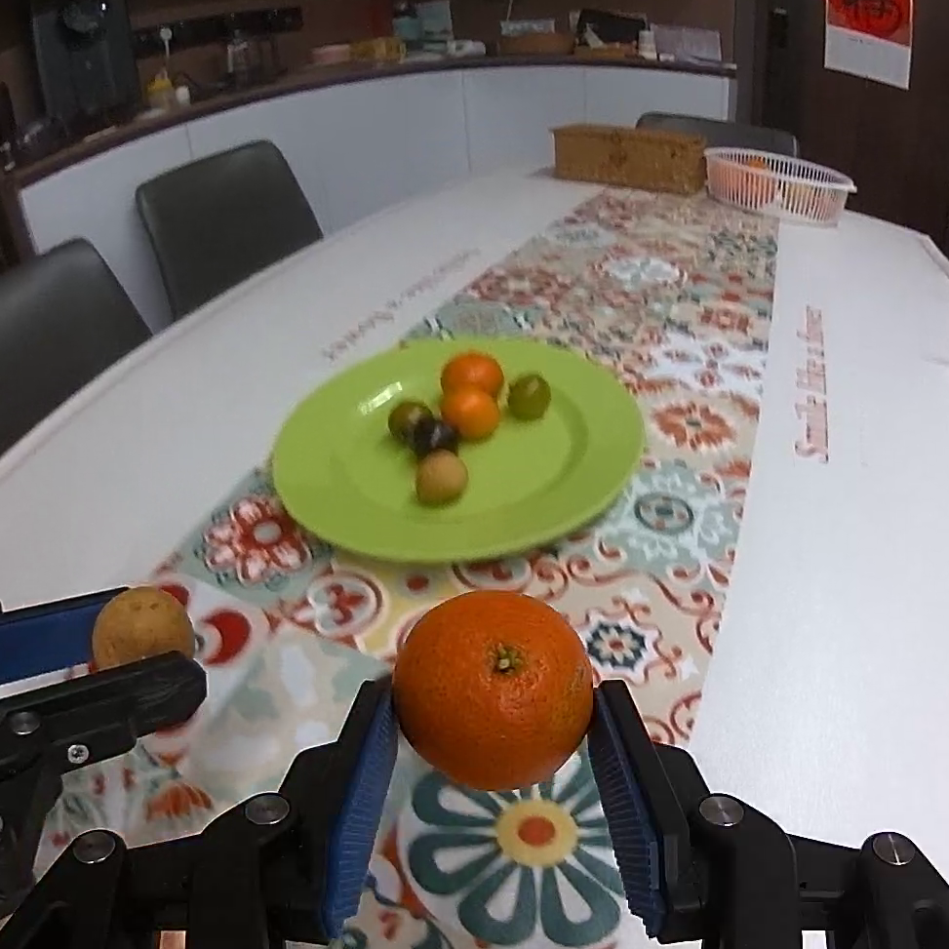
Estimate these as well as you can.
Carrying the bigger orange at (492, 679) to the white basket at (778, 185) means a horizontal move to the right in the frame.
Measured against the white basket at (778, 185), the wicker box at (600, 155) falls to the left in the image.
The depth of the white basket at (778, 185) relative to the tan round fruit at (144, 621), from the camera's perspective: farther.
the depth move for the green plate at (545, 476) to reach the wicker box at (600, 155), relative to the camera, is farther
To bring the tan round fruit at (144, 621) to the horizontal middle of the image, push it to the right.
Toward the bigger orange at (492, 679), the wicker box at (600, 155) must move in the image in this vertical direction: down.
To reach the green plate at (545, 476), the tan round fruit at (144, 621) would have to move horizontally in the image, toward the right.
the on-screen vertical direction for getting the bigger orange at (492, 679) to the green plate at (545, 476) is up
